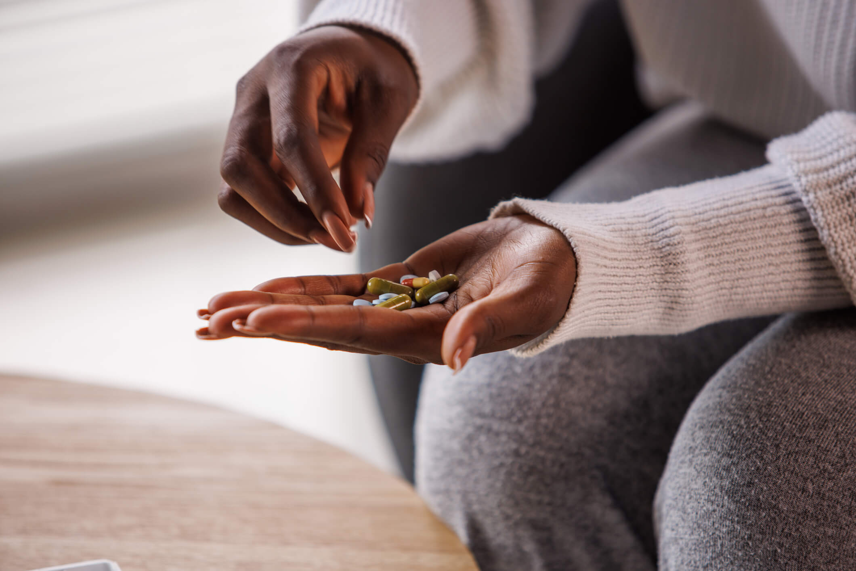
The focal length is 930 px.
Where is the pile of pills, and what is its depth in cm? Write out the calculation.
Location: (409, 291)
Endpoints: (353, 301), (457, 284)
Span in the image = sqrt((457 - 353)^2 + (301 - 284)^2) = 105 px
Real span ≈ 4.4 cm
Distance from the camera = focal length * real span / span in the image = 930 * 4.4 / 105 = 39.0 cm
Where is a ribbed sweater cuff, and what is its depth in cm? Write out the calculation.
Location: (688, 258)
Endpoints: (493, 217), (822, 245)
Span in the image = sqrt((822 - 493)^2 + (245 - 217)^2) = 330 px
Real span ≈ 15.3 cm
Distance from the camera = focal length * real span / span in the image = 930 * 15.3 / 330 = 43.1 cm
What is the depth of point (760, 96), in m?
0.630
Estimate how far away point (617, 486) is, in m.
0.510
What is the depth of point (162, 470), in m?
0.465
